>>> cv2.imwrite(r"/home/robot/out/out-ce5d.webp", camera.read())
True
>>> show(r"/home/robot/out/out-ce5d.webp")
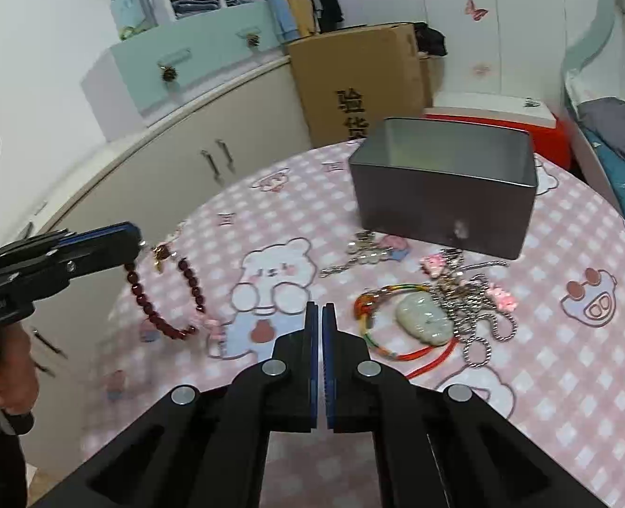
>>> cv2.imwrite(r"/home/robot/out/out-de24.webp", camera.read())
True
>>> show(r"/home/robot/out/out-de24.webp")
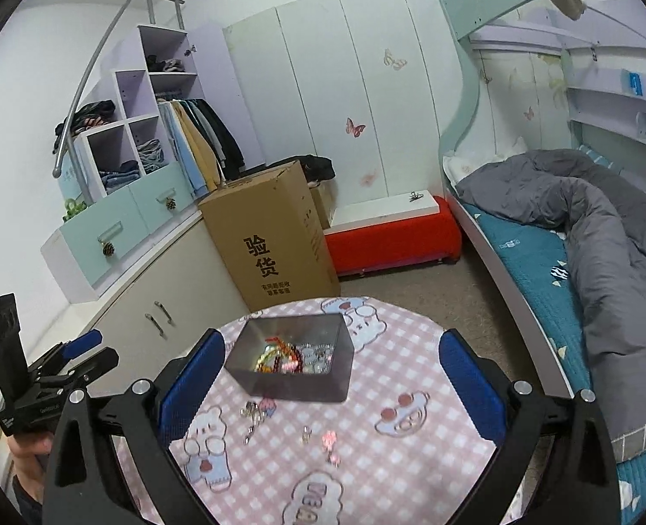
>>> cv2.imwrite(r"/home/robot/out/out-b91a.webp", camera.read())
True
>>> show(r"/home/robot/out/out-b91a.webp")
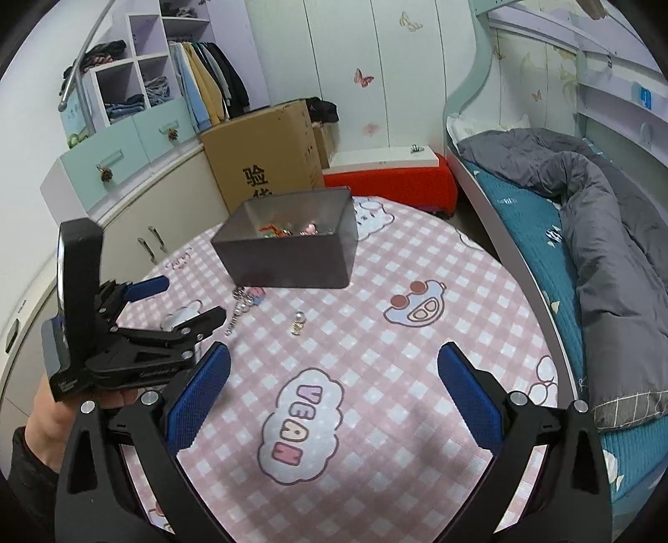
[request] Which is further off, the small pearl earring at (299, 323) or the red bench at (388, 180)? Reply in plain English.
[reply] The red bench sits farther back.
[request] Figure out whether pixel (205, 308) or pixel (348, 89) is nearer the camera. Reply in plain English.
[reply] That's pixel (205, 308).
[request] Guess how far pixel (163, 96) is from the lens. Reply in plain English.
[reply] Roughly 32.8 inches.
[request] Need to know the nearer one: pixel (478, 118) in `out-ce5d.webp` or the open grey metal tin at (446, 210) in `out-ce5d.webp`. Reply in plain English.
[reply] The open grey metal tin at (446, 210) in `out-ce5d.webp` is in front.
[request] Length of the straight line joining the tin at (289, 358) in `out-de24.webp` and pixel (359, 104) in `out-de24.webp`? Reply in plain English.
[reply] About 59.9 inches apart.
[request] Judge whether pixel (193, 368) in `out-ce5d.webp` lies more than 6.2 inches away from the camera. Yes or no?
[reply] Yes.
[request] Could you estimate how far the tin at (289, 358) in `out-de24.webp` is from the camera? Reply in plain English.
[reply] I'd estimate 14.2 inches.
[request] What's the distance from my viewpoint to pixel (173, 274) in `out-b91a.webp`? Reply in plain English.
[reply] Around 13.6 inches.
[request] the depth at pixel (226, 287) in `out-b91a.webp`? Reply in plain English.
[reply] Around 11.7 inches.
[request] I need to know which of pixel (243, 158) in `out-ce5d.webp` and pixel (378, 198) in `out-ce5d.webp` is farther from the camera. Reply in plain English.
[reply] Pixel (243, 158) in `out-ce5d.webp` is further.
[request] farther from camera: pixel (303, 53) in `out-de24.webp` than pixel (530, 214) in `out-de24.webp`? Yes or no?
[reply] Yes.
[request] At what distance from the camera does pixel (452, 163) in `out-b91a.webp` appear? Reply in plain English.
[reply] That's 52.9 inches.
